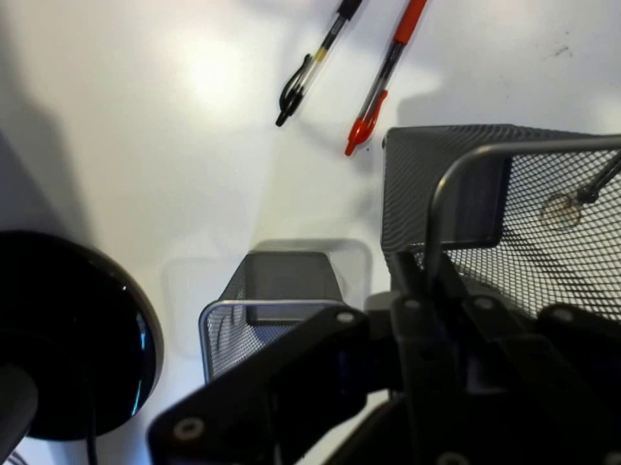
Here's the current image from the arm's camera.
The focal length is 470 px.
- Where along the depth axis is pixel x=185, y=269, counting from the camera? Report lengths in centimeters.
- Estimated at 40.8 centimeters.
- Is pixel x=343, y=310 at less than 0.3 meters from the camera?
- yep
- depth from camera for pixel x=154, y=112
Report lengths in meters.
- Pixel x=154, y=112 sits about 0.363 meters away.
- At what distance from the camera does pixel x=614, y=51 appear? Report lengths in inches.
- 13.8 inches.
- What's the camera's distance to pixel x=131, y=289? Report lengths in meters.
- Its depth is about 0.400 meters.
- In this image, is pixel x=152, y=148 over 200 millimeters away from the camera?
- yep
